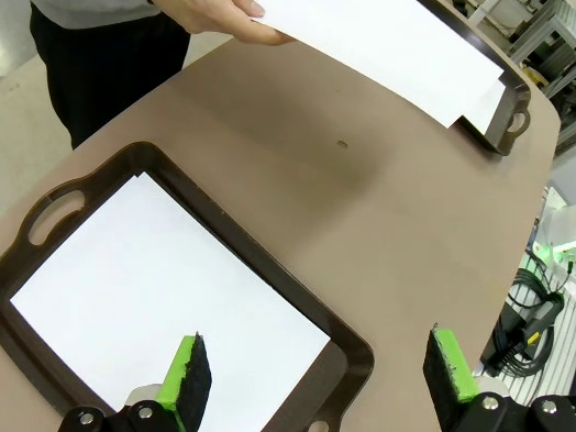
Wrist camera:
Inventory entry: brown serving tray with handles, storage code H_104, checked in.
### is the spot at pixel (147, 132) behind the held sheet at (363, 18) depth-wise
yes

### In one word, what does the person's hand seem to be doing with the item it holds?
Placing

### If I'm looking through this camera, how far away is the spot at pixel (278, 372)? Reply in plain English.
About 418 mm from the camera.

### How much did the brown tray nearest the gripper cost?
Can't tell from the photo

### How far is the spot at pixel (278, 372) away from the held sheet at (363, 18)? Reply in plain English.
Around 373 mm, point to point.

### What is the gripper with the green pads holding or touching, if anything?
Nothing, its jaws are open

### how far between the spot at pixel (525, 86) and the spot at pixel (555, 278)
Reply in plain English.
Close to 454 mm.

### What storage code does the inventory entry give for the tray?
H_104

